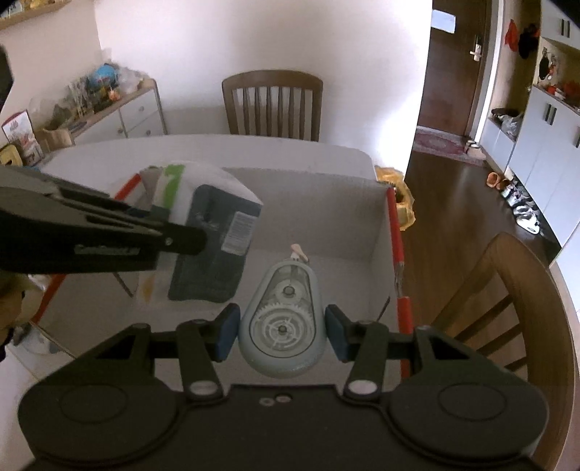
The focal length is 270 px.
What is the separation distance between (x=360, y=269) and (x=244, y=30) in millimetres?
1119

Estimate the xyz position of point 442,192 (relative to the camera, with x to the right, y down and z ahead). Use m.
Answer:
(1.058, -0.428, 1.579)

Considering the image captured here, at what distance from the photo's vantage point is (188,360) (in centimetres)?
6.9

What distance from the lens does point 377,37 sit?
0.763m

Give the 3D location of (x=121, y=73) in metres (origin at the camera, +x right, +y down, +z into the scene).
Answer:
(-0.816, -0.908, 0.931)

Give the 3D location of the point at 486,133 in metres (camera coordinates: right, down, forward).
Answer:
(1.866, -1.146, 1.812)

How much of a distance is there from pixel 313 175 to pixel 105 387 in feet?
0.811

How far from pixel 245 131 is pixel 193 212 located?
3.758 ft

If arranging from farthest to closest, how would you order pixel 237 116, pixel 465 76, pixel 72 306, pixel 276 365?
pixel 465 76 > pixel 237 116 > pixel 72 306 > pixel 276 365

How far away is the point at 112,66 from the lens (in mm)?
925

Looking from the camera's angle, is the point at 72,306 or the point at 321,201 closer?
the point at 72,306

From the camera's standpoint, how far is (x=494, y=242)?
1.131 ft

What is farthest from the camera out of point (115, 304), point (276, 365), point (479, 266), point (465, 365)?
point (479, 266)

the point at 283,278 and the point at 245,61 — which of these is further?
the point at 245,61

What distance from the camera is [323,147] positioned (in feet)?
1.658

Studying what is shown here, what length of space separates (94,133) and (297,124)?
86.1 centimetres

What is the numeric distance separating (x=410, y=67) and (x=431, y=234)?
883mm

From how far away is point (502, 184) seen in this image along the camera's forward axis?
1566mm

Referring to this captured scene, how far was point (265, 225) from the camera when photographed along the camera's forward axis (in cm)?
31.2

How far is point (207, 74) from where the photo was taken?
100.4 cm

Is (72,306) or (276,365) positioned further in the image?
(72,306)

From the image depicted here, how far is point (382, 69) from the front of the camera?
2.834 ft

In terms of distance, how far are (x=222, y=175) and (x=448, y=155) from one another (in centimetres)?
235.1
